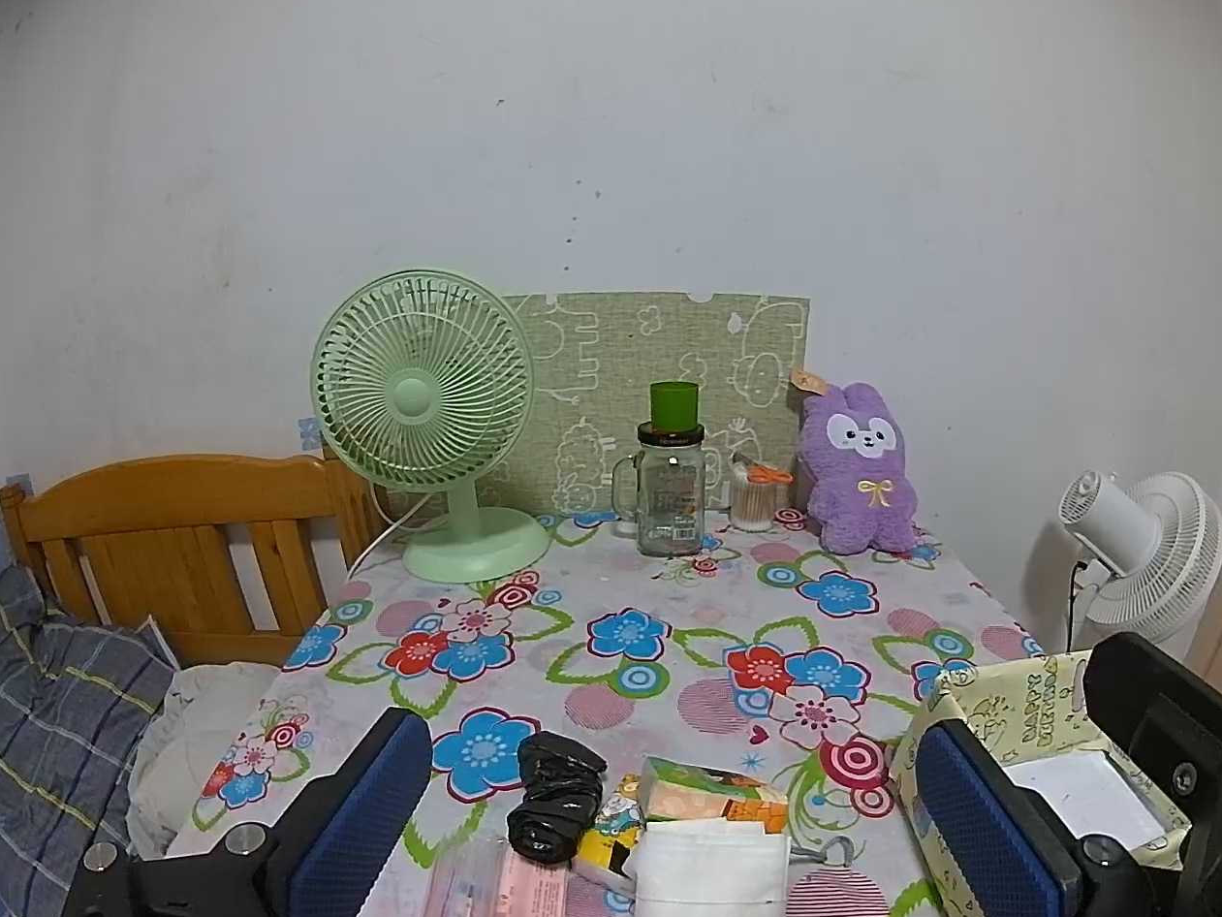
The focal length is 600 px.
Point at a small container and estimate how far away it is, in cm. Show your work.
Position in the image: (667, 508)
Endpoints: (658, 383), (658, 556)
Apparent size = 556 − 383 = 173 px
Actual size ≈ 19.0 cm
Depth = focal length × actual size ÷ apparent size = 600 × 19.0 ÷ 173 = 65.9 cm
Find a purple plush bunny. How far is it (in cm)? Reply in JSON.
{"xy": [850, 442], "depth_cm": 67.8}
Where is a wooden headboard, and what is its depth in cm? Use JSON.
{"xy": [182, 499], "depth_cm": 67.4}
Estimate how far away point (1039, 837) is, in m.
0.070
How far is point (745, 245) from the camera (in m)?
0.664
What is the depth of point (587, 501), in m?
0.785
